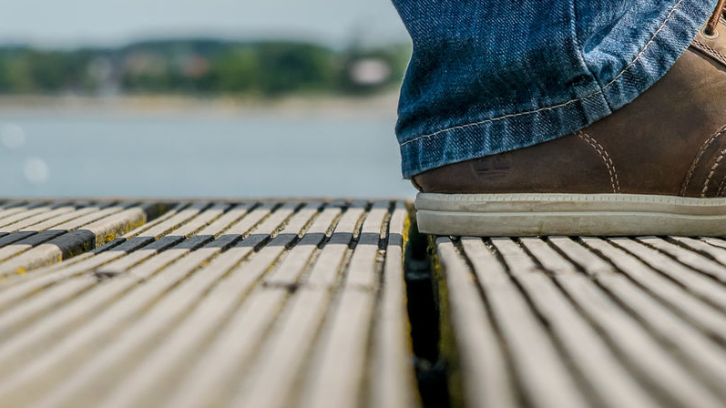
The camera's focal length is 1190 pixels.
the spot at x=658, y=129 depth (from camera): 55.7 centimeters.
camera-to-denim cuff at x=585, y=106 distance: 55.6 centimeters.
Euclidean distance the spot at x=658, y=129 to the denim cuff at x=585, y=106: 3.6 centimeters.
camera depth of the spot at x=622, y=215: 56.1 centimeters.
